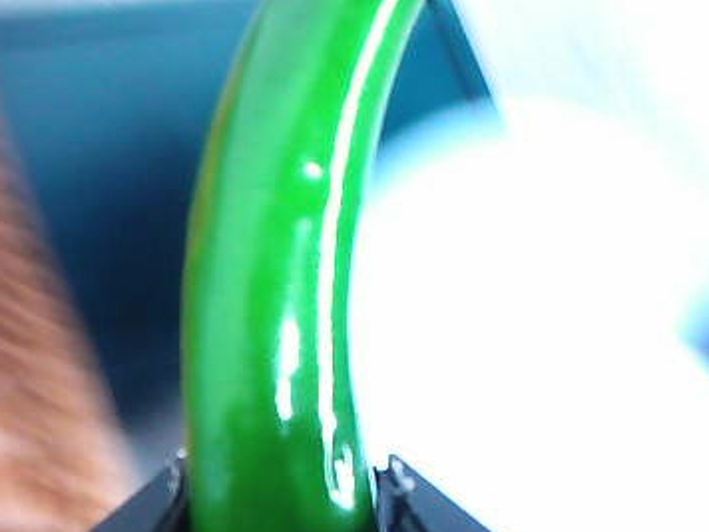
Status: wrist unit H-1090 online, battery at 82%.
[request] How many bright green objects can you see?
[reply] Just one
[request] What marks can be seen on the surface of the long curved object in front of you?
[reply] It has bright white streaks and spots where light reflects off its glossy surface.
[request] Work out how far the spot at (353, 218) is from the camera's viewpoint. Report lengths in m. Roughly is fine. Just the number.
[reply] 0.12
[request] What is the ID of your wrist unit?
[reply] My wrist unit's ID is H-1090.
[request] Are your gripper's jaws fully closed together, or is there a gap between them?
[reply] Partly open, with a gap between them
